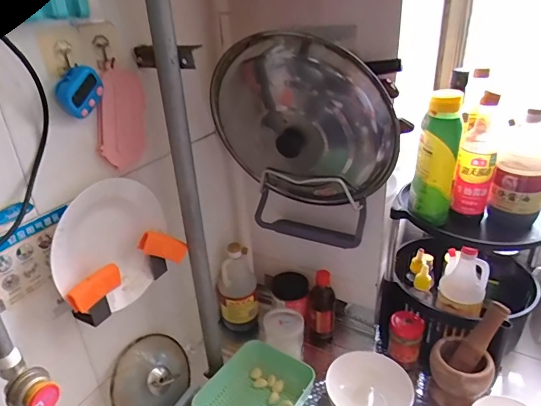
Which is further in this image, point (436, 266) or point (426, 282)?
point (436, 266)

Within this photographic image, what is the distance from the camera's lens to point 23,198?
0.502 metres

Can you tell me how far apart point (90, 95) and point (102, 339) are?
39.3 cm

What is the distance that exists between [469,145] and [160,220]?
59.7 cm

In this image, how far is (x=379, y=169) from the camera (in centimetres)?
73.3

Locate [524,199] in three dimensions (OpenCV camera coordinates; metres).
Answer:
(0.448, -0.006, 0.713)

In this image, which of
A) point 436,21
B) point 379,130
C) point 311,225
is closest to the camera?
point 379,130

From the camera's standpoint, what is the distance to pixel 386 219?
2.622 feet

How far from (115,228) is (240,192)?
0.302 m

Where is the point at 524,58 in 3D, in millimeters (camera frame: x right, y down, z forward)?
(310, -176, 494)

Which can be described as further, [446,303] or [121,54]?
[446,303]

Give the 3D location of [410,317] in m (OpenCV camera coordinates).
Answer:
(0.283, 0.232, 0.823)

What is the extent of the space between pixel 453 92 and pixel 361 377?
21.28 inches

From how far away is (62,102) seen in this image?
1.664 feet

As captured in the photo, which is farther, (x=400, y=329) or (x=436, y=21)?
(x=436, y=21)

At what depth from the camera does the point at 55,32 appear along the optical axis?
0.495 m

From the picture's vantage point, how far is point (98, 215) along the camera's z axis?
24.11 inches

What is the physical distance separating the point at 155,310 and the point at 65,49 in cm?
53.4

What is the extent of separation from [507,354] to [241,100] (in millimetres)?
763

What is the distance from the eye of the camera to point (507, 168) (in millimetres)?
709

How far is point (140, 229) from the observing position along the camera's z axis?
66.2cm

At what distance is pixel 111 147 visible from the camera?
591 mm

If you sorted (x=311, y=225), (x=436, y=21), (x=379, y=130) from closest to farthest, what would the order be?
(x=379, y=130) < (x=311, y=225) < (x=436, y=21)
